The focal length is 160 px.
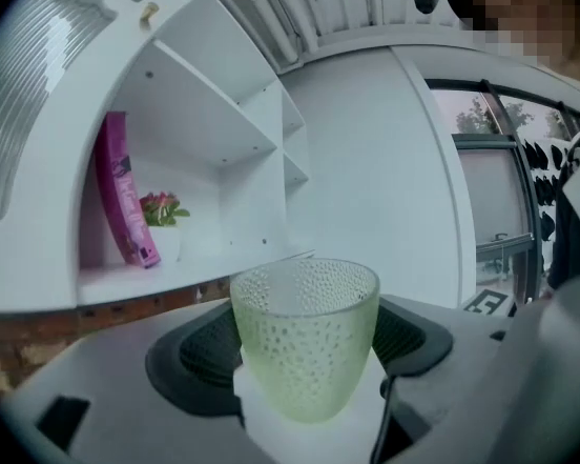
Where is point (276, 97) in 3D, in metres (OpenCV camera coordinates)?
(-0.054, -0.474, 0.454)

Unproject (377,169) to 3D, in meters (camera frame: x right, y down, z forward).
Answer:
(0.455, -0.322, 0.719)

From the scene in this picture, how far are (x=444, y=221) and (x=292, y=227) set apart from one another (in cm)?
76.6

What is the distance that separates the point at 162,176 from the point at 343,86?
1164 mm

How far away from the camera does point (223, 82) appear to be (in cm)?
41.5

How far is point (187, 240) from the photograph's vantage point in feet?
1.334

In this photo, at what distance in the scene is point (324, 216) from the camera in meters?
0.819

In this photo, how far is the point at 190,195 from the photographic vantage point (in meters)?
0.421

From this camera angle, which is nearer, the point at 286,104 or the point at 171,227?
the point at 171,227

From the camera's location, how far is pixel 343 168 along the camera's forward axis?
0.787 m

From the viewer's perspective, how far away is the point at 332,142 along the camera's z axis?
2.661 ft

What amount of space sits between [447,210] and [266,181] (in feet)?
2.846

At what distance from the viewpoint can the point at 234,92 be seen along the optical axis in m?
0.467

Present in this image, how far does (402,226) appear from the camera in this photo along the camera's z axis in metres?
0.670

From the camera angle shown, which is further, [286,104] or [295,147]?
[295,147]

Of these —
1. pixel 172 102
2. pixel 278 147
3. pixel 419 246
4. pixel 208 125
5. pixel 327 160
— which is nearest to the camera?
pixel 172 102

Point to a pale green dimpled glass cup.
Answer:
(306, 335)

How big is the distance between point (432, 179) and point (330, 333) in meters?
0.955
